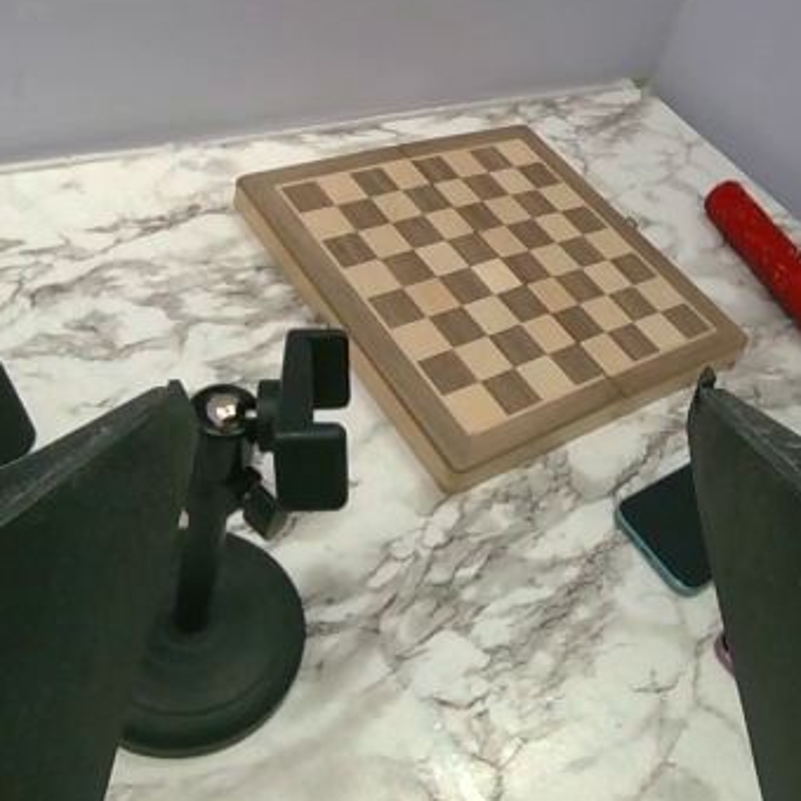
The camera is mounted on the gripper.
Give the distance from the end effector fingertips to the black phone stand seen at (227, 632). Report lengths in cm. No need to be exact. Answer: That's about 34 cm.
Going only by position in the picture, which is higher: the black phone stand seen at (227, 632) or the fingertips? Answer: In the picture, the fingertips appear higher than the black phone stand seen at (227, 632).
